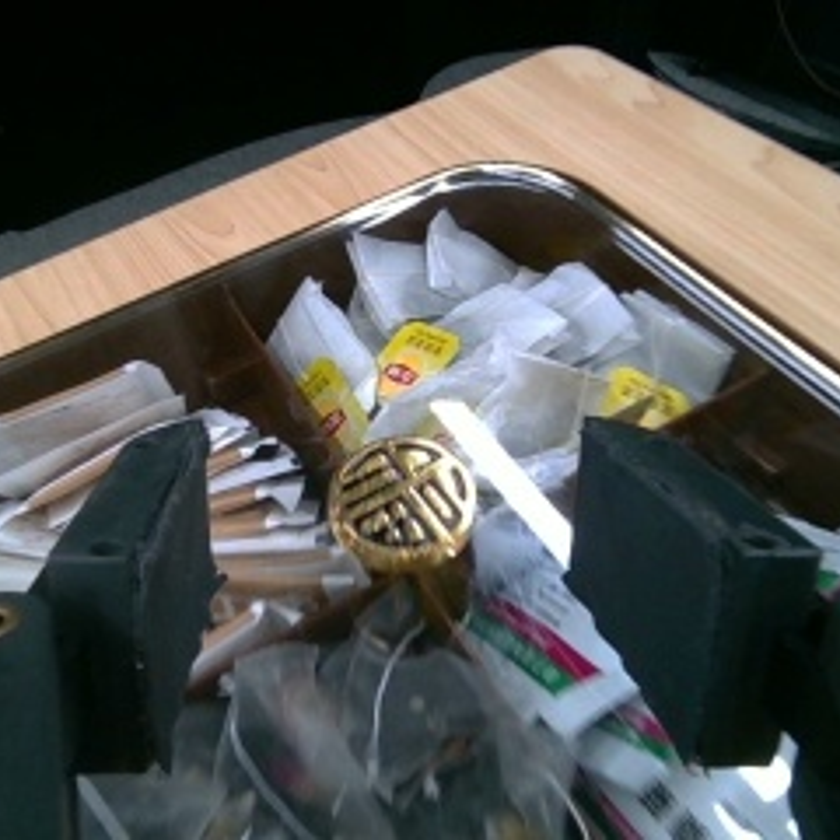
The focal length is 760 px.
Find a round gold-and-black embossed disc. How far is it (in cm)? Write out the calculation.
Pixel: (404, 495)
Edges: (330, 505), (474, 505)
Size in pixels = 474 − 330 = 144 px
Actual size ≈ 3.1 cm
Distance from the camera = focal length × actual size / size in pixels = 760 × 3.1 / 144 = 16.4 cm
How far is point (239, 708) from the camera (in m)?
0.173
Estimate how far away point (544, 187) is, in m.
0.275
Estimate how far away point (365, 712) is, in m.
0.168
